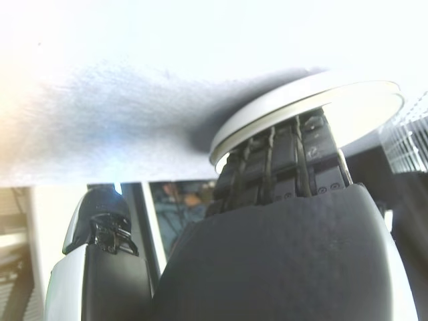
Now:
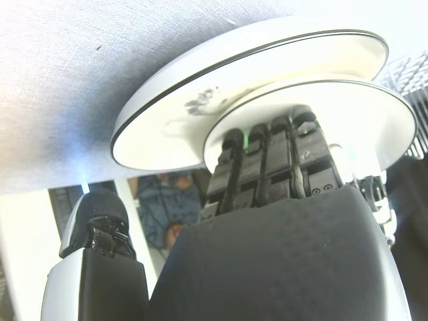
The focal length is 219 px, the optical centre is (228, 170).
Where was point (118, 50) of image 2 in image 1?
[252, 80]
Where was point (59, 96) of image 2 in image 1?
[202, 106]
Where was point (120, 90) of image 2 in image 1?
[234, 105]
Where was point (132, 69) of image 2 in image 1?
[250, 92]
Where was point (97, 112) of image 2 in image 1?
[210, 118]
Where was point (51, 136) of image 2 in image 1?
[172, 134]
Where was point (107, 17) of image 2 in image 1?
[260, 61]
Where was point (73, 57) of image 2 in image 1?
[228, 82]
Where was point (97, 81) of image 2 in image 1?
[227, 98]
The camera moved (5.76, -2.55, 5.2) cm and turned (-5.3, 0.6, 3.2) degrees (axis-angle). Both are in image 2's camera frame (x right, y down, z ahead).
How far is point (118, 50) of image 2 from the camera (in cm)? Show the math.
In image 1: (252, 80)
Lens distortion: small
Without the rotation = (252, 80) rotated by (5.3, -0.6, -3.2) degrees = (245, 54)
Parallax in x = 245 - 118 = 127 px
Pixels from centre = 245 - 228 = 17 px
Depth = (focal length · move right - pixels from centre · move ahead) / parallax = (219 · 5.76 - 17 · 5.2) / 127 = (1261.44 - 88.4) / 127 = 1173.04 / 127 = 9.2 cm
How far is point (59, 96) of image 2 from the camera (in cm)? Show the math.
In image 1: (202, 106)
Lens distortion: small
Without the rotation = (202, 106) rotated by (5.3, -0.6, -3.2) degrees = (195, 85)
Parallax in x = 195 - 59 = 136 px
Pixels from centre = 195 - 228 = -33 px
Depth = (focal length · move right - pixels from centre · move ahead) / parallax = (219 · 5.76 - (-33) · 5.2) / 136 = (1261.44 - (-171.6)) / 136 = 1433.04 / 136 = 10.5 cm
